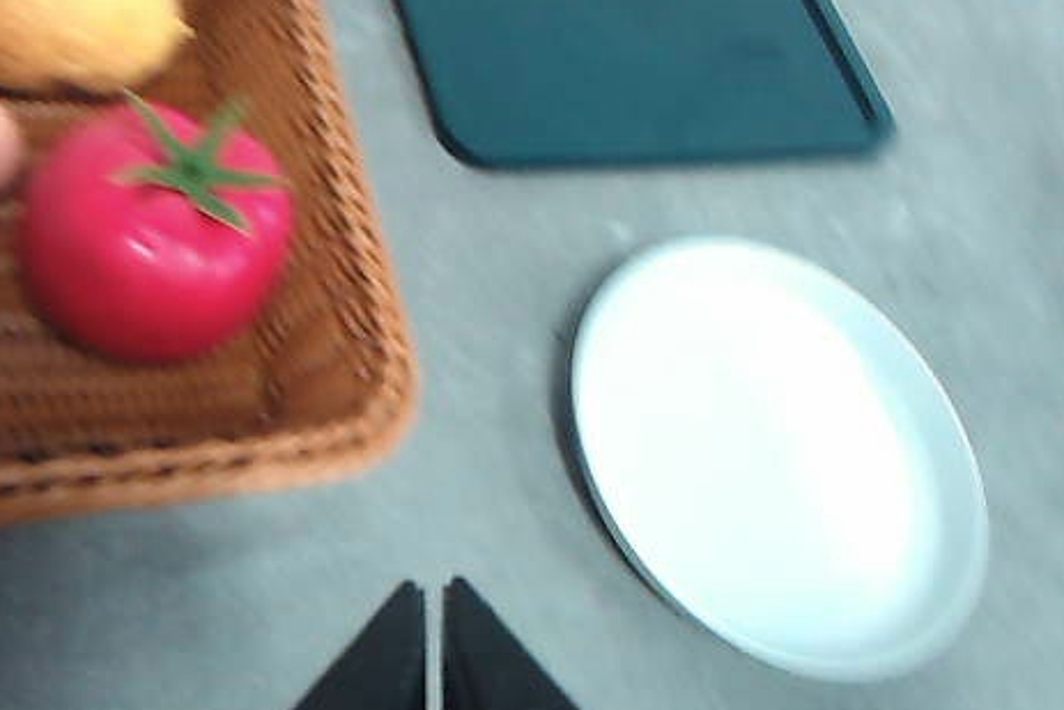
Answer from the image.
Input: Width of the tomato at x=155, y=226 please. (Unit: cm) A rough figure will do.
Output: 8 centimetres
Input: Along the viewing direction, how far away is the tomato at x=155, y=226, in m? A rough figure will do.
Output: 0.29 metres
